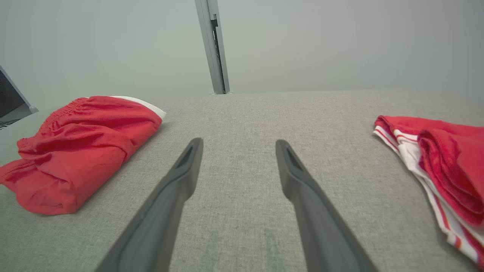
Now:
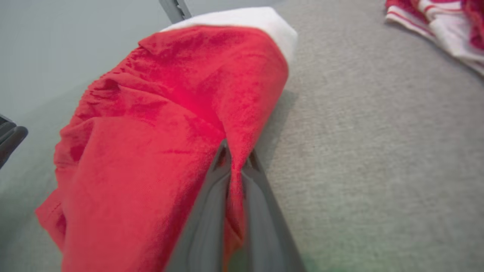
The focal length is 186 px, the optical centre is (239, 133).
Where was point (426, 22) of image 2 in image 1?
[397, 143]
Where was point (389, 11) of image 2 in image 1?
[376, 128]
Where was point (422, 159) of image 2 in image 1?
[379, 226]
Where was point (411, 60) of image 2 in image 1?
[383, 164]
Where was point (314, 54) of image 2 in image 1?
[323, 143]
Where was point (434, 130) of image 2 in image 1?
[389, 211]
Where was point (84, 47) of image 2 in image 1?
[131, 69]
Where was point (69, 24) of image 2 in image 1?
[127, 49]
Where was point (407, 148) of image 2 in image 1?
[372, 218]
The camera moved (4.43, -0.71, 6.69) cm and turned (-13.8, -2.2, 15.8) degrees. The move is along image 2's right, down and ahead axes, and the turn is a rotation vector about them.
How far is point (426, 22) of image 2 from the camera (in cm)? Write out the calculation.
Match in image 1: (397, 143)
Lens distortion: too large to triangulate
Depth by eye: about 12.8 cm
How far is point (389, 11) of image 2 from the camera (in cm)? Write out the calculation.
Match in image 1: (376, 128)
Lens distortion: too large to triangulate
Depth by eye: about 14.7 cm
